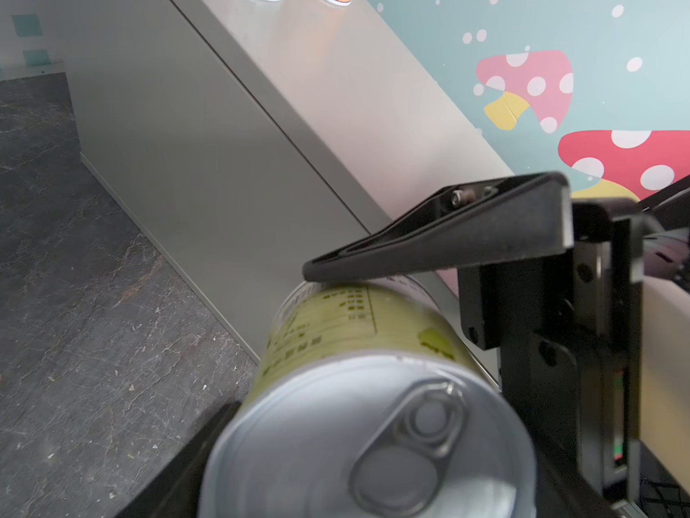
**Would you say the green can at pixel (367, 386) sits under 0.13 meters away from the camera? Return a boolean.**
True

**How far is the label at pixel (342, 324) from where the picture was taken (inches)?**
2.8 inches

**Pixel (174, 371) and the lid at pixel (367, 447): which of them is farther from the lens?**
Pixel (174, 371)

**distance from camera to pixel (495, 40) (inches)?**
21.9 inches

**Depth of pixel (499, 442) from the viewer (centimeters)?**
6.4 centimeters

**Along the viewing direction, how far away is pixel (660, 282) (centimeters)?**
8.5 centimeters

